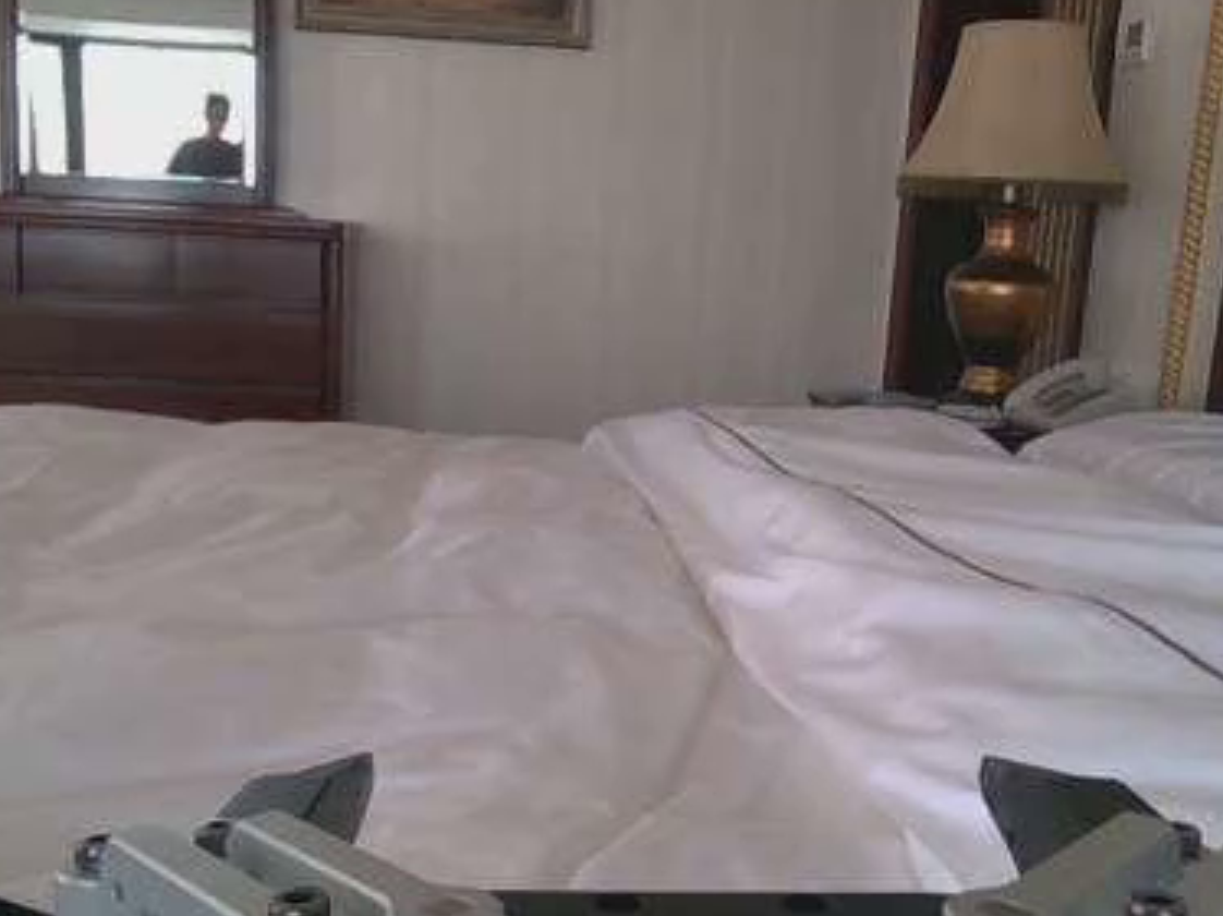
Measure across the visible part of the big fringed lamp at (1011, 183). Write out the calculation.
True size ≈ 55.5 cm
Endpoints: (972, 24), (1043, 310)
Size in pixels = sqrt((1043 - 972)^2 + (310 - 24)^2) = 295 px
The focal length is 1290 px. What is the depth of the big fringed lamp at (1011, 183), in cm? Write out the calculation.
Distance = focal length * true size / size in pixels = 1290 * 55.5 / 295 = 242.7 cm
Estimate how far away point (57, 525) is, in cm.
107.3
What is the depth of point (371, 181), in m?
3.527
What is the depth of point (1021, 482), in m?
1.082
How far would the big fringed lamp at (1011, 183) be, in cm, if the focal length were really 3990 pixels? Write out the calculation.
Distance = focal length * true size / size in pixels = 3990 * 55.5 / 295 = 750.7 cm
